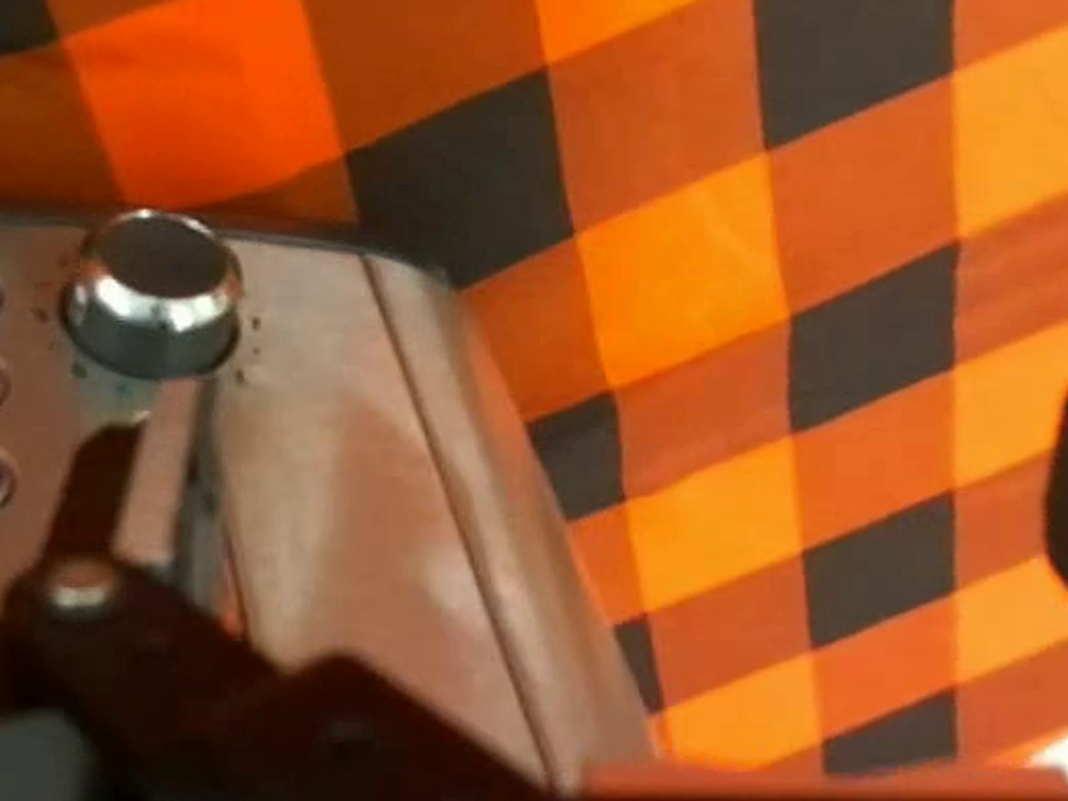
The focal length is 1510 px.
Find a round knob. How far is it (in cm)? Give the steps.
Location: (155, 294)
Edges: (65, 292), (241, 302)
Apparent size = √((241 − 65)² + (302 − 292)²) = 176 px
Physical size ≈ 2.6 cm
Depth = focal length × physical size / apparent size = 1510 × 2.6 / 176 = 22.3 cm
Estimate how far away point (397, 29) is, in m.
0.25
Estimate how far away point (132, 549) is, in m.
0.13
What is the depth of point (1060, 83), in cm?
29.3
